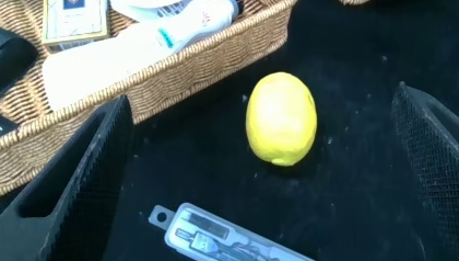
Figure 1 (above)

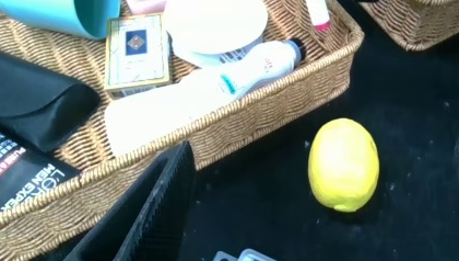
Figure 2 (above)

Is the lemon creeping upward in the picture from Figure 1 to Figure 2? no
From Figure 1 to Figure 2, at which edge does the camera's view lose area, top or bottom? bottom
